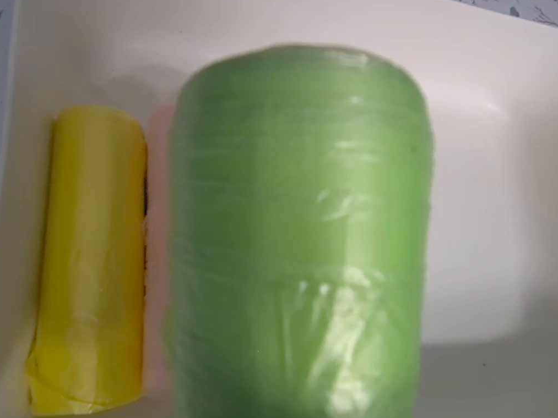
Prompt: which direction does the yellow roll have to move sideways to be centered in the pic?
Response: right

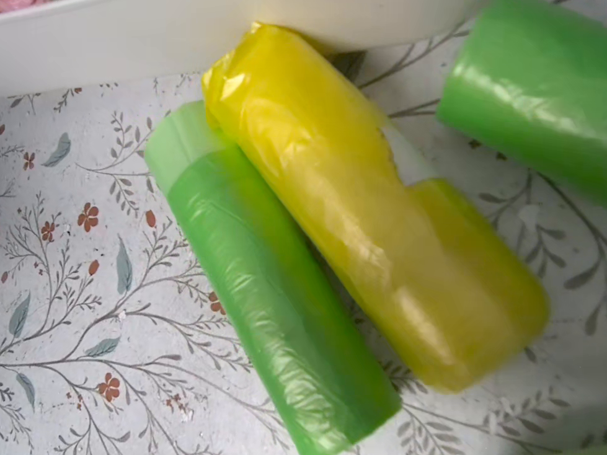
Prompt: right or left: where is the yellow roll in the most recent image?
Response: right

